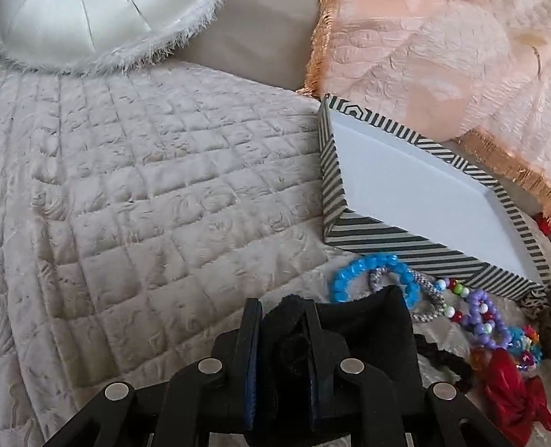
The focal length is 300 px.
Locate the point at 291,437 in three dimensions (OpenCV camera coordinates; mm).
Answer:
(5, 70, 82)

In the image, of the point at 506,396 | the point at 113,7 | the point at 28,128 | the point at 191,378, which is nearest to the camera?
the point at 191,378

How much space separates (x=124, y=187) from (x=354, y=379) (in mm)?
197

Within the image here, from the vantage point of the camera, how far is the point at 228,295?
6.59 inches

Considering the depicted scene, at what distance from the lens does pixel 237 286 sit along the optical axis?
0.17m

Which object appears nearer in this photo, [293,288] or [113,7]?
[293,288]

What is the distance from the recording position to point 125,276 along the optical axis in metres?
0.15

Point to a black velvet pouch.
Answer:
(360, 334)

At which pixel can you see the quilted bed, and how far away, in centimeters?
(109,211), 18.1 centimeters

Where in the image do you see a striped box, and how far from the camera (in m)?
(404, 191), 0.320 m

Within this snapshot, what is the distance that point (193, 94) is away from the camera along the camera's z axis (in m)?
0.33

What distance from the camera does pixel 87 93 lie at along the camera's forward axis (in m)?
0.27

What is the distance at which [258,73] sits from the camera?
47.2 centimetres

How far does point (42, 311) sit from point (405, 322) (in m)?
0.18

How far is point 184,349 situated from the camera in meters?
0.14

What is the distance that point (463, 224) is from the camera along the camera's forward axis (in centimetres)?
32.5

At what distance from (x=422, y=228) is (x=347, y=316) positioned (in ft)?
0.64

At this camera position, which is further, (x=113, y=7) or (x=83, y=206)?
(x=113, y=7)

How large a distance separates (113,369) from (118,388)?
0.07 m

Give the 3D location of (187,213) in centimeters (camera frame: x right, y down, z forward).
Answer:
(-6.1, -0.7, 20.4)
